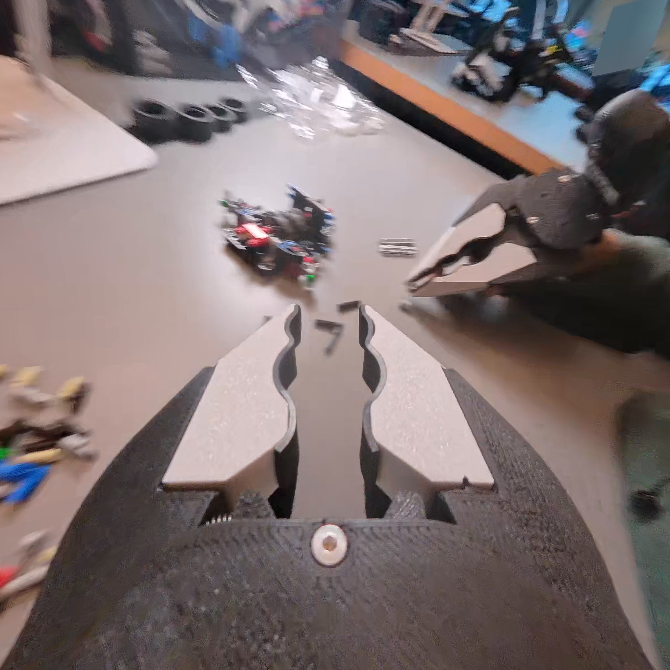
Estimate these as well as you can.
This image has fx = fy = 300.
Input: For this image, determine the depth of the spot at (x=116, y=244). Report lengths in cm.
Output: The z-distance from the camera to the spot at (x=116, y=244) is 23.4cm.
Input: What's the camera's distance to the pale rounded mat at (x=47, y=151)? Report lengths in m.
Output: Along the camera's viewing axis, the pale rounded mat at (x=47, y=151) is 0.263m out.
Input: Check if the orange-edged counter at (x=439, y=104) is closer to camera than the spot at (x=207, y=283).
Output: No.
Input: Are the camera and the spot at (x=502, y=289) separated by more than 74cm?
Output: No.
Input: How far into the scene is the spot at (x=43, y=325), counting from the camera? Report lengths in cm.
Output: Seen from the camera, the spot at (x=43, y=325) lies at a depth of 18.3cm.
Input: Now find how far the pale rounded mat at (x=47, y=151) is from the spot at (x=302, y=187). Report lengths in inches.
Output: A string stretched from the spot at (x=302, y=187) to the pale rounded mat at (x=47, y=151) would measure 9.3in.
